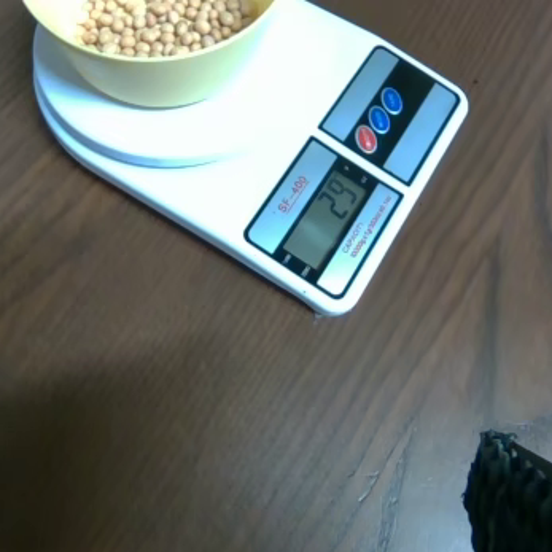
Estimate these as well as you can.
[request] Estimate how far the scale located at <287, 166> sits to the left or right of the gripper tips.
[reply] Right 27 millimeters.
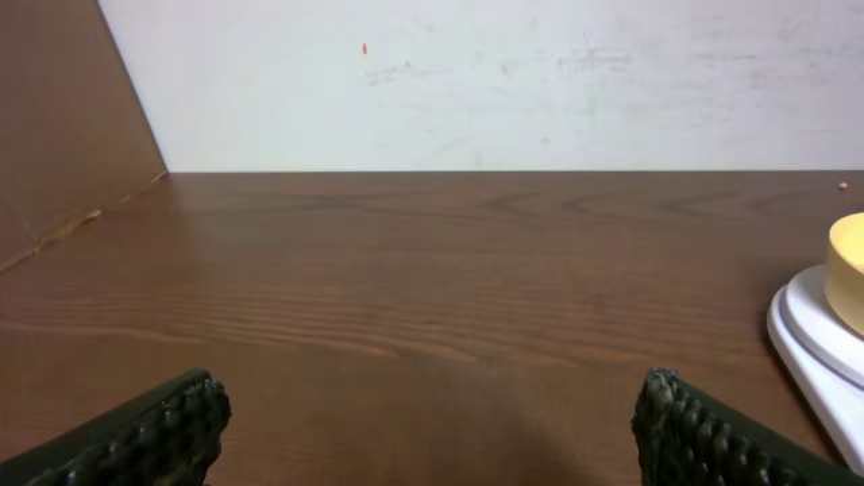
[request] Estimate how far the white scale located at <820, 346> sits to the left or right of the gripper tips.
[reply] Right 232 millimeters.
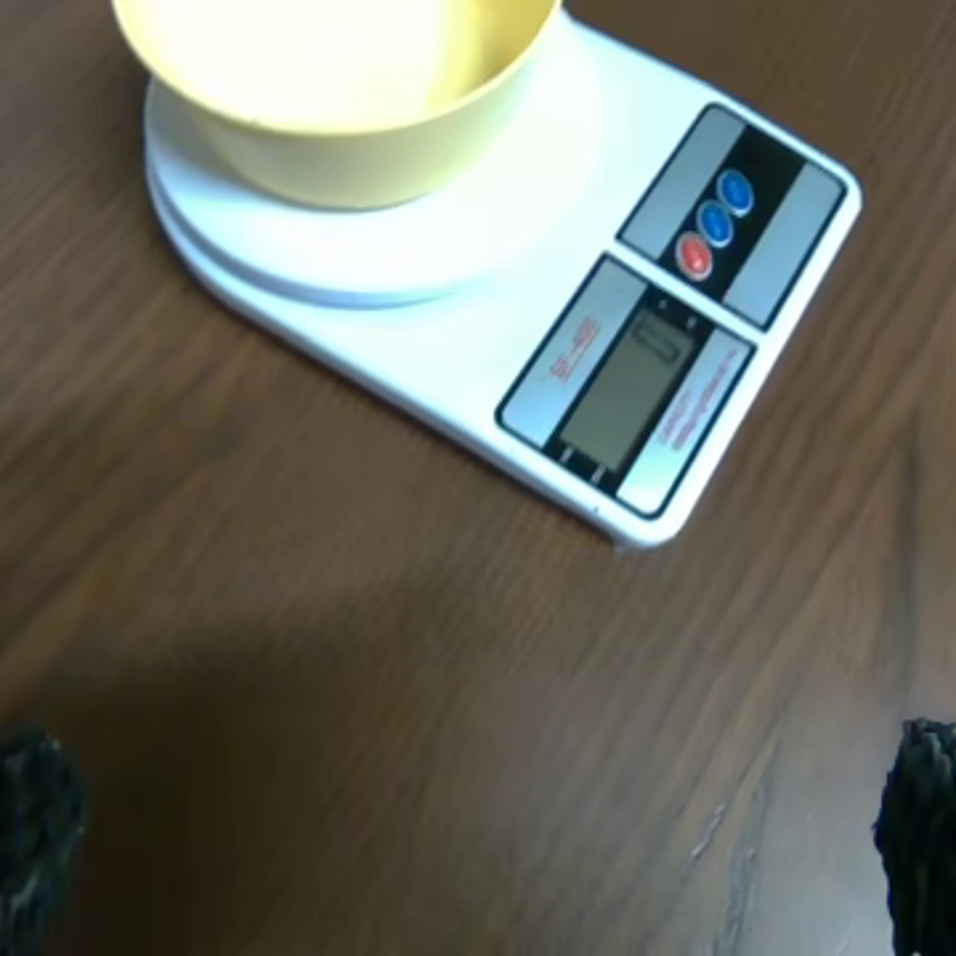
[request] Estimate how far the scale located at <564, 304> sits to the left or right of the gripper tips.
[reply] Right 23 millimeters.
